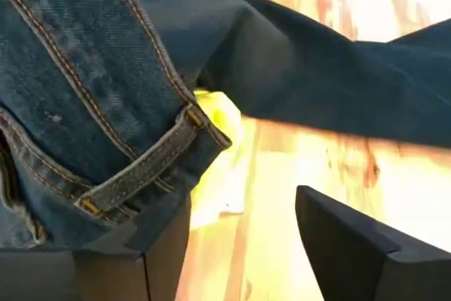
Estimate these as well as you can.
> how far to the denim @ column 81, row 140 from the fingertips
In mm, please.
79 mm
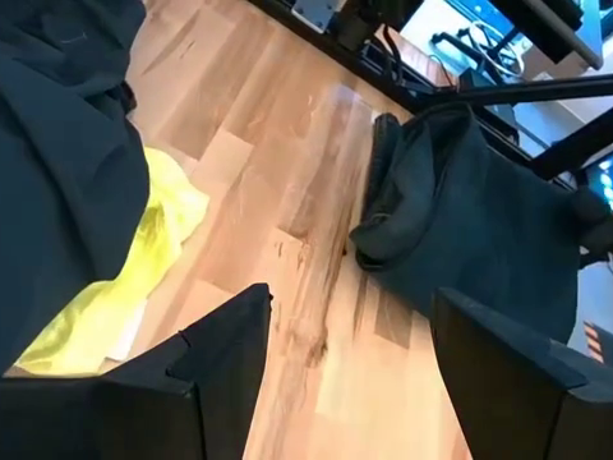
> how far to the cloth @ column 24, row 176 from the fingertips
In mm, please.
188 mm
